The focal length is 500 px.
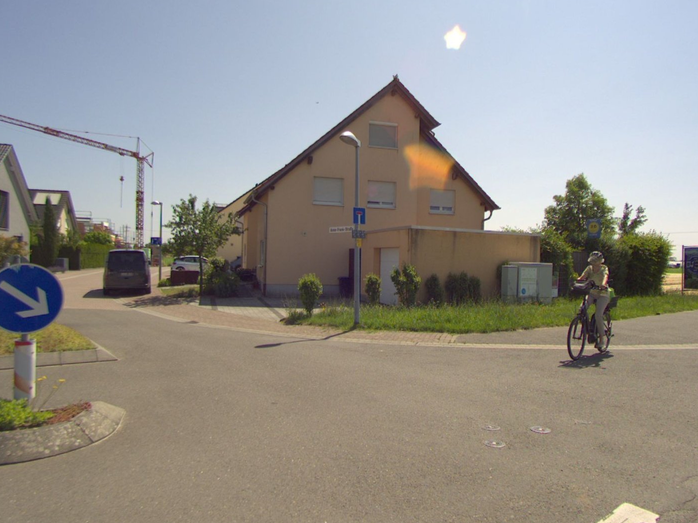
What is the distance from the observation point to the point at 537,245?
743 inches

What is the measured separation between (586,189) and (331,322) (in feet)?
56.9

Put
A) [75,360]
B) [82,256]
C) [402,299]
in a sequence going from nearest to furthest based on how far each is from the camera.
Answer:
[75,360], [402,299], [82,256]

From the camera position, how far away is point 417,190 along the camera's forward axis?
941 inches

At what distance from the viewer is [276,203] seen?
21995 millimetres

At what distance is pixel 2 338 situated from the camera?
848 cm

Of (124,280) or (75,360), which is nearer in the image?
(75,360)

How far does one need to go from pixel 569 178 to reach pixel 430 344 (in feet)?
57.1

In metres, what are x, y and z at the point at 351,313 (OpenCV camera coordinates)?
(0.06, 1.35, 13.37)

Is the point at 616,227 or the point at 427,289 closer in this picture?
the point at 427,289

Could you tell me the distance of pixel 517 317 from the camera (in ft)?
40.3

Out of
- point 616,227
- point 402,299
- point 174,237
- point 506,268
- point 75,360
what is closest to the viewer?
point 75,360

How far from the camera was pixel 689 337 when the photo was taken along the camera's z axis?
1085 cm

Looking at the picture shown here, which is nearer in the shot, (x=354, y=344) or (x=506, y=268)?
(x=354, y=344)

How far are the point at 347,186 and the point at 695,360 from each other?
16539mm

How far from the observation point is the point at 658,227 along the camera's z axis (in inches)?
1048

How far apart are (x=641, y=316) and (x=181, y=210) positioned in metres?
17.4

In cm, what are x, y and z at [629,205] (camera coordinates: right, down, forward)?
(1539, -295, 2754)

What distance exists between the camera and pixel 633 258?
79.6 feet

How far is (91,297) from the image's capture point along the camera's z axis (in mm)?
20654

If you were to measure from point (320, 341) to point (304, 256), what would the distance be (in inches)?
480

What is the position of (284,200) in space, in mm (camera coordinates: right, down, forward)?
(-2858, -2623, 22120)

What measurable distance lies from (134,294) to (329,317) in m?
12.1
